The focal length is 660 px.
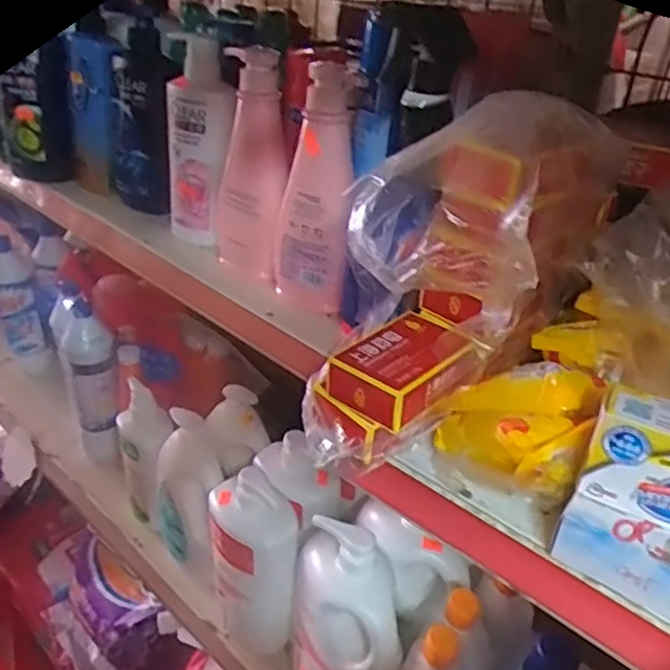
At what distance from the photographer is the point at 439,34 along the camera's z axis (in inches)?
18.51

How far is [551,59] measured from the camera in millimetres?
565

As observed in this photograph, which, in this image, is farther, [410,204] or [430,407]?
[430,407]

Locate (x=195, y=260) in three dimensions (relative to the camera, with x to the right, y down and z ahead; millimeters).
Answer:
(-155, -83, 726)

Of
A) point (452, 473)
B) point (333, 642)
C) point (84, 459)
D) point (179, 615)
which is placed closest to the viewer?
point (452, 473)

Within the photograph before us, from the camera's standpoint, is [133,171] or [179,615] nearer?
[133,171]

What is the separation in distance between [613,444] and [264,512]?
1.348ft

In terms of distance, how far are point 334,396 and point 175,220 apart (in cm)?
35.8

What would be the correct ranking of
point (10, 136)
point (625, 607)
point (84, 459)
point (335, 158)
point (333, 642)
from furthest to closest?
point (84, 459) → point (10, 136) → point (333, 642) → point (335, 158) → point (625, 607)

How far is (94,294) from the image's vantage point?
3.248 feet

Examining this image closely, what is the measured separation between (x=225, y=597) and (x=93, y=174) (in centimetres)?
52.3

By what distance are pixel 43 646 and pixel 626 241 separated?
1.225 m

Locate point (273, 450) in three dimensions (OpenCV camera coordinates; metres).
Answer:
(-0.073, 0.138, 0.780)

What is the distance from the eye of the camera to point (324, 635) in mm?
649

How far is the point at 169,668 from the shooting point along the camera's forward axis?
1135 millimetres

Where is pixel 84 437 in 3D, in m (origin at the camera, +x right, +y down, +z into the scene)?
(-0.395, 0.161, 1.033)

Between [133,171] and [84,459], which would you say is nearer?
[133,171]

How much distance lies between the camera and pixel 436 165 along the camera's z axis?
0.401 meters

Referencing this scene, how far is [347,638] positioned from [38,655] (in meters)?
0.869

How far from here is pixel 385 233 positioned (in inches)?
16.44

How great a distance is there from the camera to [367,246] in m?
0.426

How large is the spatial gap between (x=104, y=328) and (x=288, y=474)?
406 mm

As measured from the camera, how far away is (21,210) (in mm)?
1118
